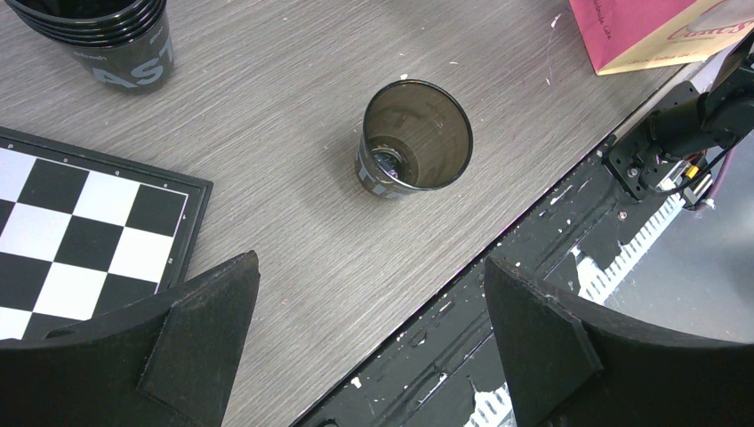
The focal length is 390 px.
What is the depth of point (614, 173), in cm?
45.3
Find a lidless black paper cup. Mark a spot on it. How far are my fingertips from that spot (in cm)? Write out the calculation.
Where the fingertips would meet: pixel (370, 261), depth ≈ 14.9 cm
Lidless black paper cup: pixel (413, 147), depth ≈ 35.8 cm
Forward = object depth - fingertip depth = 35.8 - 14.9 = 20.9 cm
Right of the fingertips ≈ 3.7 cm
Down from the fingertips ≈ -8.2 cm
Straight-line distance = √(forward² + right² + down²) = √(20.9² + 3.7² + (-8.2)²) = 22.8 cm
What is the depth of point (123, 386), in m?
0.07
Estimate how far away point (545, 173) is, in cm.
43.0
